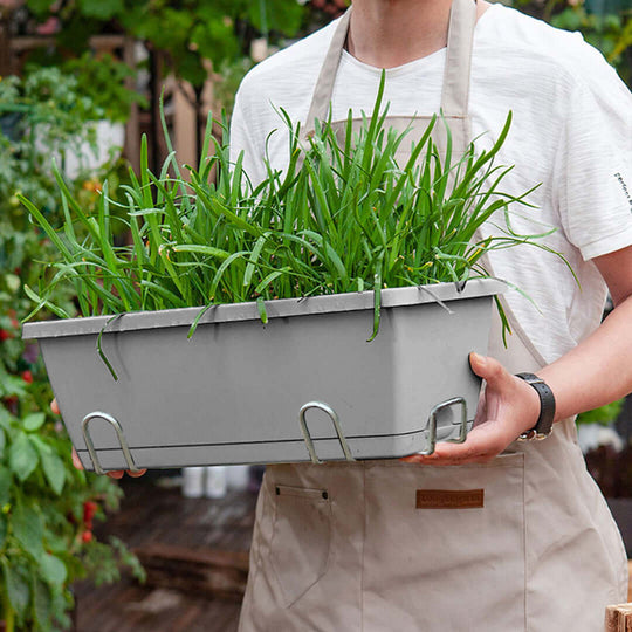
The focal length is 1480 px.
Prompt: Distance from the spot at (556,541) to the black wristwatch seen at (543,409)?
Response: It comes to 0.22 m.

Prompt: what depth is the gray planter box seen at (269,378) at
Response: Estimated at 1.39 m.

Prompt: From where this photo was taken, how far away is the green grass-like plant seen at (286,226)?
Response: Roughly 1.38 m.

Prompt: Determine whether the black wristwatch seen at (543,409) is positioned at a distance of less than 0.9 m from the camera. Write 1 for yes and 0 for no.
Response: 0

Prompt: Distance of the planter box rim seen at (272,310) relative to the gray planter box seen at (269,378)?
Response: Somewhere around 0.07 m.

